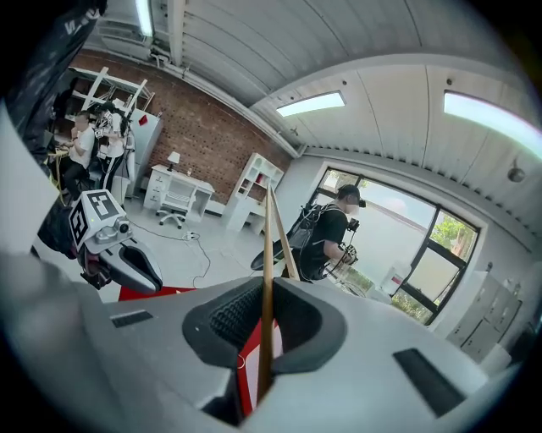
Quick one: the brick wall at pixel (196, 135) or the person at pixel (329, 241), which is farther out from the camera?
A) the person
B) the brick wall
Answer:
B
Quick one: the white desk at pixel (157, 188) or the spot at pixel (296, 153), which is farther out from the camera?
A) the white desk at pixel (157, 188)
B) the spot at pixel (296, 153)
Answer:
B
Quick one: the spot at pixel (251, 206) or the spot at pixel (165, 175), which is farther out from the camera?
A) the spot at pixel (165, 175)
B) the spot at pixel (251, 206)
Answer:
B
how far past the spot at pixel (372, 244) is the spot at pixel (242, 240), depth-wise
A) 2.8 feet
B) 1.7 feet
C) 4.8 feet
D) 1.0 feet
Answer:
A
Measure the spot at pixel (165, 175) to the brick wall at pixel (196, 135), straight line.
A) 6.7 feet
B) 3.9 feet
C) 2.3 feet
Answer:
B
